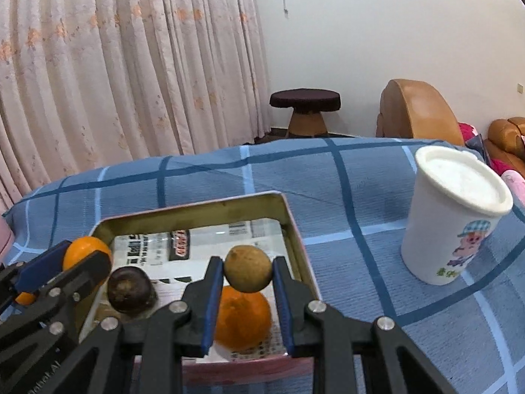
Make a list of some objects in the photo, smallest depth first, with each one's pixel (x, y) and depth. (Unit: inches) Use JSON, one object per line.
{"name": "orange fruit", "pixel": [243, 321], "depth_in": 5.0}
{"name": "newspaper", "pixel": [172, 261], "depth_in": 8.6}
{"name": "pink container", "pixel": [273, 205], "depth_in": 8.7}
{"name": "brown leather sofa", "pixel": [409, 108], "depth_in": 31.2}
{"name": "dark brown stool", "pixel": [307, 120], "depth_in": 71.2}

